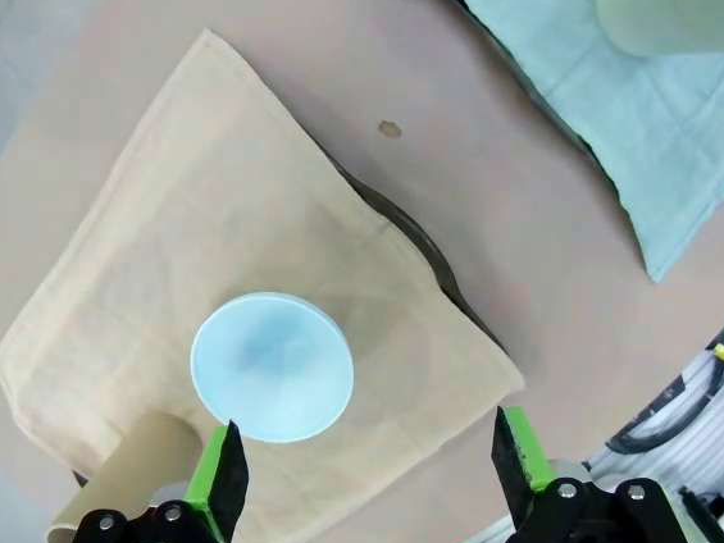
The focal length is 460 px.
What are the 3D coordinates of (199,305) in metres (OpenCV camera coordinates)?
(-0.127, 0.027, 0.346)

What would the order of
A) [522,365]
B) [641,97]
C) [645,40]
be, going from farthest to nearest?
[522,365] > [641,97] > [645,40]

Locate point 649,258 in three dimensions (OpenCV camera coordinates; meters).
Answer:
(0.244, -0.011, 0.343)

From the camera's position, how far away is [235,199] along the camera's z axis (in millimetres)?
319

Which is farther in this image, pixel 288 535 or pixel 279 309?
pixel 288 535

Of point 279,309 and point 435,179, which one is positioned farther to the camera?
point 435,179

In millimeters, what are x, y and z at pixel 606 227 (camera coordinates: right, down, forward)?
(197, -35, 338)

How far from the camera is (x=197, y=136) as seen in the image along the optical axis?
0.311 m

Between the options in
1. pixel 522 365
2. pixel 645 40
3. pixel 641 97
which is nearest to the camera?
pixel 645 40

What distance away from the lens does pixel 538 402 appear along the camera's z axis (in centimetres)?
38.3

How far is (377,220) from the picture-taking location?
318mm

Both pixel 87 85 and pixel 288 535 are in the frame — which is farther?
pixel 288 535

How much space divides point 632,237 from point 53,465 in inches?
24.69

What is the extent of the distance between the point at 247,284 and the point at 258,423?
103mm

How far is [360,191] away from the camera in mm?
304

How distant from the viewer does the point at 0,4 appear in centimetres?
27.6

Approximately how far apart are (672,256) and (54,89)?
0.544 metres

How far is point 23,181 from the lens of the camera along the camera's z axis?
0.323m

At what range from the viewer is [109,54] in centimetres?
29.7

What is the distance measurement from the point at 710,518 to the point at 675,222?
46.2 cm

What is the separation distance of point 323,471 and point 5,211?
0.374 m

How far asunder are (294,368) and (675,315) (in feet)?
1.121

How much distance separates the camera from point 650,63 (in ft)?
0.968
